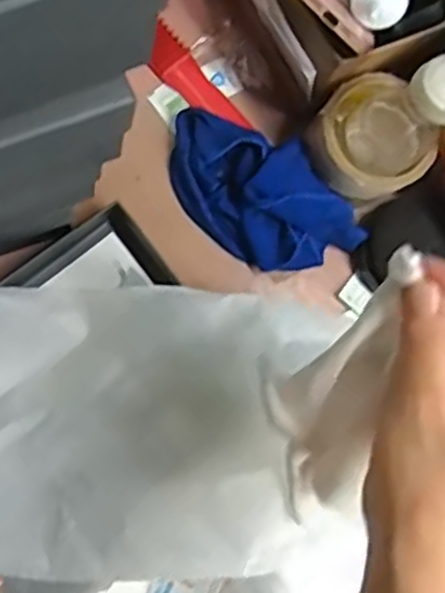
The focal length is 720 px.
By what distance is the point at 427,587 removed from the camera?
296 mm

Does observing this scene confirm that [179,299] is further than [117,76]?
Yes

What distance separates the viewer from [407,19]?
1.752 feet

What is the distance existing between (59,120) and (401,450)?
0.200 metres

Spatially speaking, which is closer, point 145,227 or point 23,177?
point 23,177

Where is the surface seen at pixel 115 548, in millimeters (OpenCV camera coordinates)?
(-69, 157, 466)

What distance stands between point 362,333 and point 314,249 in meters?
0.265

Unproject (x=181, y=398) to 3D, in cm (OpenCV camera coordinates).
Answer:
(-3.1, 7.1, 51.9)

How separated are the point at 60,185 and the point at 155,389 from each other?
17.9 centimetres

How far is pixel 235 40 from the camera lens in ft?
2.052

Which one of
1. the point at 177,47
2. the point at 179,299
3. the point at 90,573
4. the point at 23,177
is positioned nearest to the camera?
the point at 23,177

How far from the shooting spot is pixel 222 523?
0.461 metres

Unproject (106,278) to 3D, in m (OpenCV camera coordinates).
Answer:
(-0.096, -0.015, 0.582)

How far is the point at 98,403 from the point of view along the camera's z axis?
1.721 ft

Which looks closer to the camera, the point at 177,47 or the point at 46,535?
the point at 46,535

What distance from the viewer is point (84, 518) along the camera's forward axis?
0.483 metres

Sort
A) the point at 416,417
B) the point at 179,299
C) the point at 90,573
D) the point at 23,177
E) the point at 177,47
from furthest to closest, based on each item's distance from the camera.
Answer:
the point at 177,47, the point at 179,299, the point at 90,573, the point at 23,177, the point at 416,417

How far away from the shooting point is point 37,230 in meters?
0.523

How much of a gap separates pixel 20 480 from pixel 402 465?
0.959 feet

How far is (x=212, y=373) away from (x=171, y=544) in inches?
4.61

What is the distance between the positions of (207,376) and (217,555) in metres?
0.118

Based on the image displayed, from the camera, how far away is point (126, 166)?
0.611 m

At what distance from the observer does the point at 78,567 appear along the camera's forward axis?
1.533 feet
